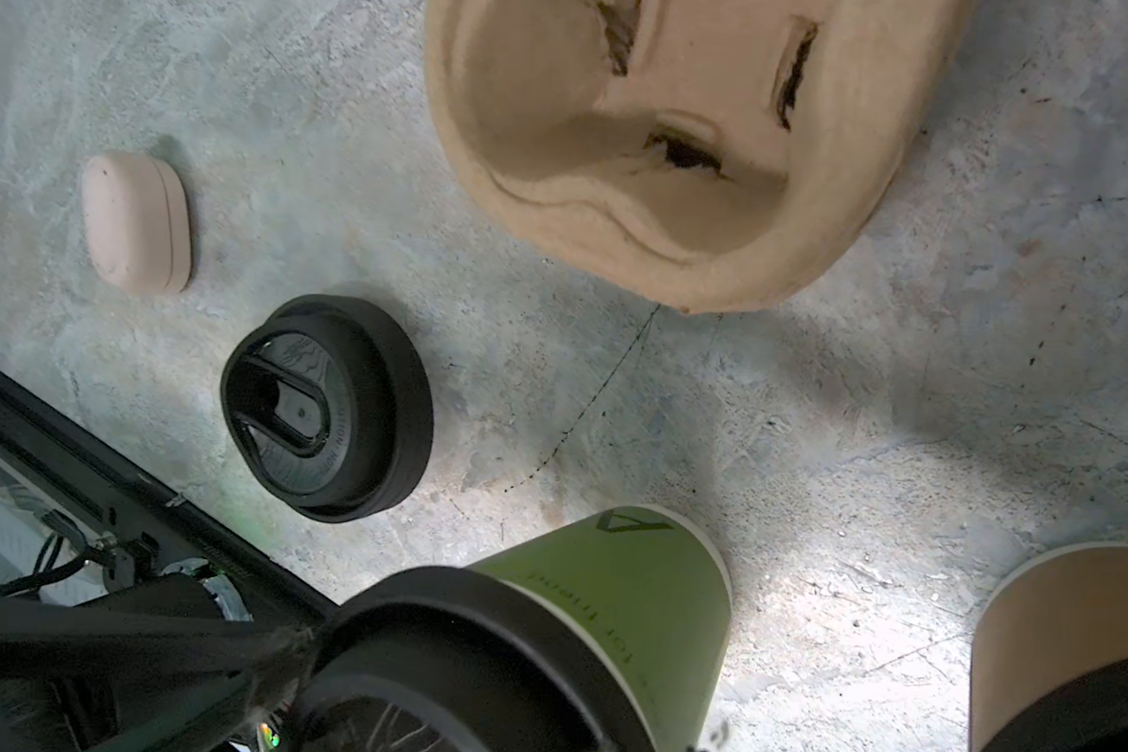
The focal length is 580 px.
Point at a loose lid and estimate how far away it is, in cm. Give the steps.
Pixel: (325, 408)
Edge pixels: (244, 461), (417, 359)
Span in the image = √((417 - 244)² + (461 - 359)²) = 201 px
Physical span ≈ 8.6 cm
Depth = focal length · physical span / span in the image = 580 · 8.6 / 201 = 24.8 cm
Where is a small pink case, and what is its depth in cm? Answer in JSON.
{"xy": [139, 222], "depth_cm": 26.0}
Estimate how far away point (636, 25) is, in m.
0.15
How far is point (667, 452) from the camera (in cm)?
20.5
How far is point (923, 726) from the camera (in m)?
0.19
